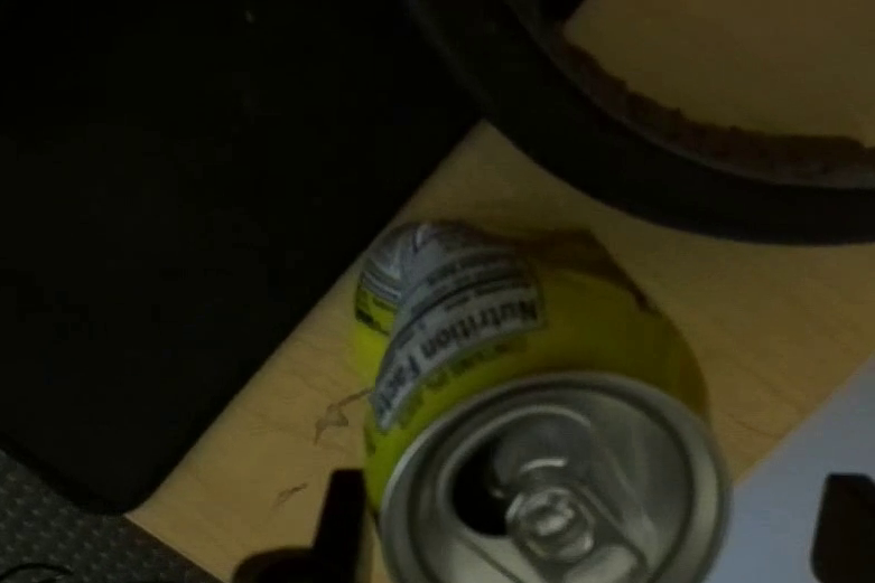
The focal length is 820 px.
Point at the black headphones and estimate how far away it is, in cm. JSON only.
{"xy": [713, 180], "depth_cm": 17.4}
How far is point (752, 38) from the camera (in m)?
0.21
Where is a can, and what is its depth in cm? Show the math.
Pixel: (549, 482)
Endpoints: (365, 452), (708, 427)
Size in the image = √((708 − 365)² + (452 − 427)²) = 344 px
Actual size ≈ 5.7 cm
Distance = focal length × actual size / size in the image = 820 × 5.7 / 344 = 13.6 cm
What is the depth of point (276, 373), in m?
0.25
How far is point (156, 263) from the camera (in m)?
0.23
